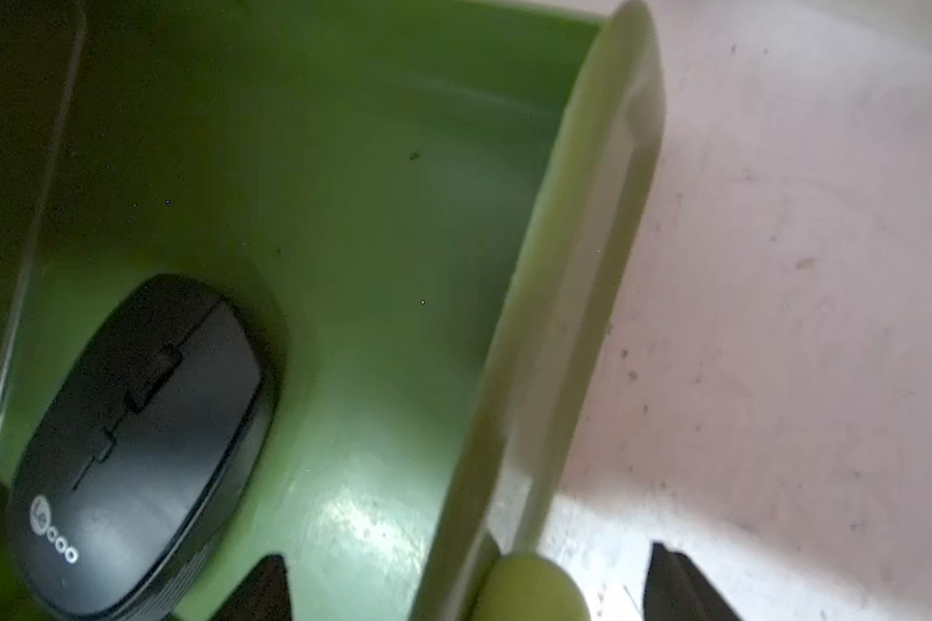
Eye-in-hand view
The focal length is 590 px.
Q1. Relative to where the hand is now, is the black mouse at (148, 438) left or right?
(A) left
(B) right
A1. A

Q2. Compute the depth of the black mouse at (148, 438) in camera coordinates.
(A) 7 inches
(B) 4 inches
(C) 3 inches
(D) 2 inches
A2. A

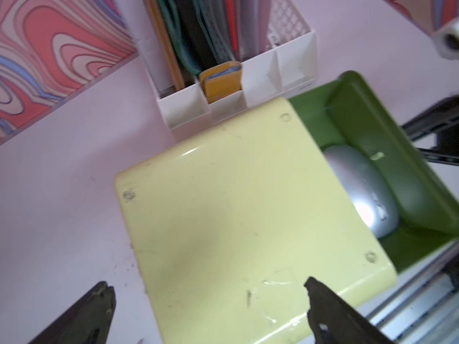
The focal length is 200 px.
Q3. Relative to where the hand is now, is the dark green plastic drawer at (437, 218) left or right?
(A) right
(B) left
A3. A

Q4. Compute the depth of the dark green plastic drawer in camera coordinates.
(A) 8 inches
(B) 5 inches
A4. A

